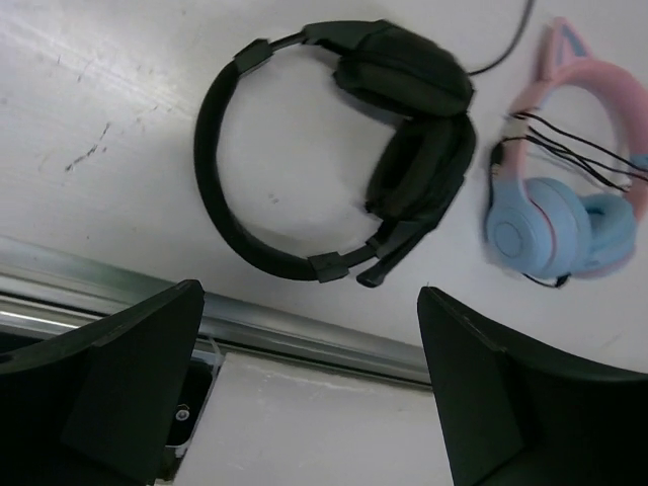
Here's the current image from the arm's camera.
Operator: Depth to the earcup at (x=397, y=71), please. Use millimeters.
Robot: 244 mm.
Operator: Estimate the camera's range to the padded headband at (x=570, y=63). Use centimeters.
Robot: 33.7 cm.
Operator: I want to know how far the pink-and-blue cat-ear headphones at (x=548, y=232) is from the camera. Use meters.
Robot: 0.314 m.
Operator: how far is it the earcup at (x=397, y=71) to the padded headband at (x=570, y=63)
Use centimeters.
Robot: 19.7 cm.
